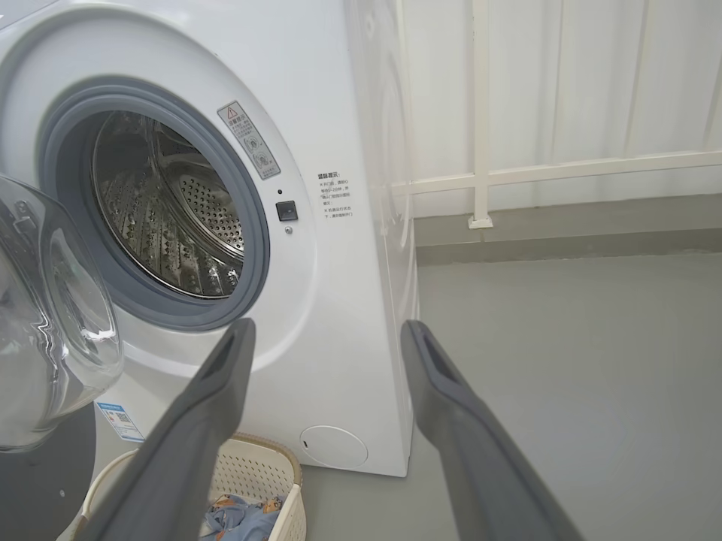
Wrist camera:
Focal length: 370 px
(1) Depth ordering question: the surface at <46, 498> in front of the surface at <34, 95> relative to the camera?
a: Yes b: No
Solution: a: Yes
(2) farther from camera: the surface at <427, 255> or the surface at <348, 354>?
a: the surface at <427, 255> b: the surface at <348, 354>
Solution: a: the surface at <427, 255>
(3) is the surface at <74, 79> nearer to camera compared to the surface at <619, 34>
a: No b: Yes
Solution: b: Yes
(4) Give the depth of the surface at <674, 374> relative to the camera.
a: 1233mm b: 2197mm c: 388mm d: 692mm
Solution: d: 692mm
(5) How much is the distance from the surface at <34, 95> to the surface at <348, 354>?
a: 864mm b: 470mm
Solution: b: 470mm
(6) Can you measure the surface at <427, 255> to the surface at <46, 498>?
a: 443mm b: 924mm
Solution: b: 924mm
(7) How far is the surface at <619, 34> away from the surface at <674, 374>?
a: 490mm b: 749mm
Solution: b: 749mm
